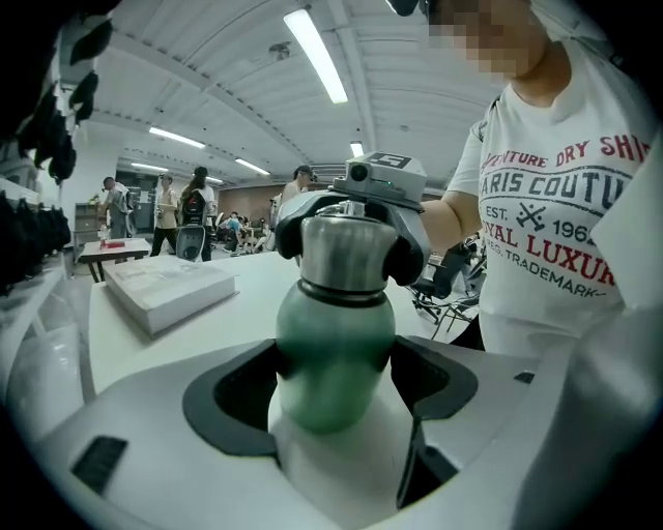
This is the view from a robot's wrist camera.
- is the green bottle at column 334, row 332 nearer to camera compared to pixel column 221, row 266
- Yep.
- Which has the larger distance to the camera, pixel column 290, row 347 or pixel column 304, row 140?
- Pixel column 304, row 140.
- Give me the direct distance from the green bottle at column 334, row 332 to pixel column 290, row 347.
- About 3.0 centimeters.
